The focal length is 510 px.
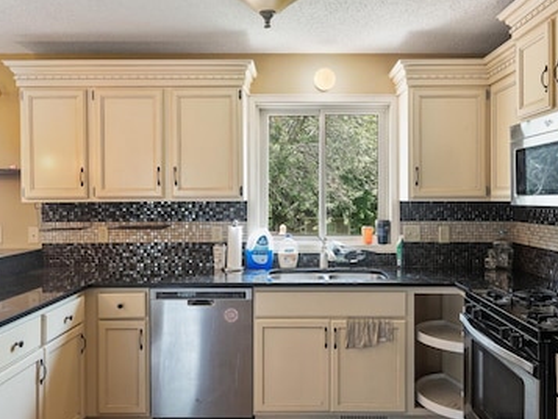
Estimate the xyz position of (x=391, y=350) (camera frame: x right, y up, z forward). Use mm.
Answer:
(663, -827, 2946)

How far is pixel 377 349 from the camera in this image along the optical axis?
2956 millimetres

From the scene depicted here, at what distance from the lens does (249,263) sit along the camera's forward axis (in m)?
3.56

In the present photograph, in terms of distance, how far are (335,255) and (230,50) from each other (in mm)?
1598

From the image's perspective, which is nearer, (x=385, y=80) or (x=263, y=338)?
(x=263, y=338)

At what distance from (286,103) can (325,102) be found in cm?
28

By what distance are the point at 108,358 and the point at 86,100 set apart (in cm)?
162

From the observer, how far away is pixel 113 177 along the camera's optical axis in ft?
11.4

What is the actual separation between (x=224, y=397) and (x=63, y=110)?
2074 millimetres

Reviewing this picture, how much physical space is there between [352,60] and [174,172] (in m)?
1.46

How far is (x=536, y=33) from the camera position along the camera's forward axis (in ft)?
7.27

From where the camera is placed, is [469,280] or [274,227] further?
[274,227]

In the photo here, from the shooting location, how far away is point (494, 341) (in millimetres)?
2054

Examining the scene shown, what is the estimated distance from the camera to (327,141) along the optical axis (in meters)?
3.76

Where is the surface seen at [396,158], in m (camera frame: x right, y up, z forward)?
(0.85, 0.37, 3.62)

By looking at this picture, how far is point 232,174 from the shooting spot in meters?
3.38

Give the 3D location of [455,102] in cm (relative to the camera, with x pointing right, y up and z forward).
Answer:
(114, 69, 319)

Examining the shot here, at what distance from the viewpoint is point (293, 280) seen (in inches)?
122

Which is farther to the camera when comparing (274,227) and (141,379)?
(274,227)

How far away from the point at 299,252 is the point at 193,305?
869mm

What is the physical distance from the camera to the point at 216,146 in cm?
340
